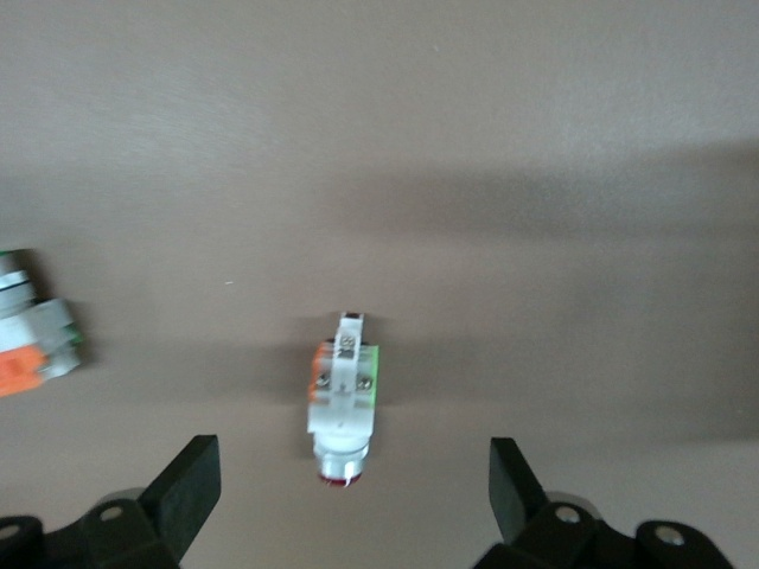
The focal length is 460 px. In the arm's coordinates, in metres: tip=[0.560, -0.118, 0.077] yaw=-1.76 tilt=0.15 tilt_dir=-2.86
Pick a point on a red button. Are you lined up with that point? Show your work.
Red button: at (343, 397)
Going straight down, the gripper lands at: (353, 401)
Gap right in the picture ~ -0.004 m
Gap up in the picture ~ 0.002 m
Picture right, in the arm's axes = (cos(yaw), sin(yaw)) = (cos(-1.76), sin(-1.76)) = (-0.188, -0.982)
Picture up, in the arm's axes = (-sin(yaw), cos(yaw)) = (0.982, -0.188)
Move = gap right * picture right + gap up * picture up = -0.004 * (-0.188, -0.982) + 0.002 * (0.982, -0.188) = (0.003, 0.004) m
Target = tip + move = (0.560, -0.118) + (0.003, 0.004) = (0.563, -0.114) m
Distance to move = sqrt(0.003**2 + 0.004**2) = 0.005 m
Lined up (within 0.02 m)? 0.005 < 0.02, so yes
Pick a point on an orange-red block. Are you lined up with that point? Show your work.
Orange-red block: at (30, 344)
Going straight down, the gripper lands at: (353, 401)
Gap right in the picture ~ -0.143 m
Gap up in the picture ~ 0.032 m
Picture right, in the arm's axes = (cos(yaw), sin(yaw)) = (cos(-1.76), sin(-1.76)) = (-0.188, -0.982)
Picture up, in the arm's axes = (-sin(yaw), cos(yaw)) = (0.982, -0.188)
Move = gap right * picture right + gap up * picture up = -0.143 * (-0.188, -0.982) + 0.032 * (0.982, -0.188) = (0.058, 0.134) m
Target = tip + move = (0.560, -0.118) + (0.058, 0.134) = (0.618, 0.016) m
Distance to move = sqrt(0.058**2 + 0.134**2) = 0.146 m
Lined up (within 0.02 m)? 0.146 >= 0.02, so no
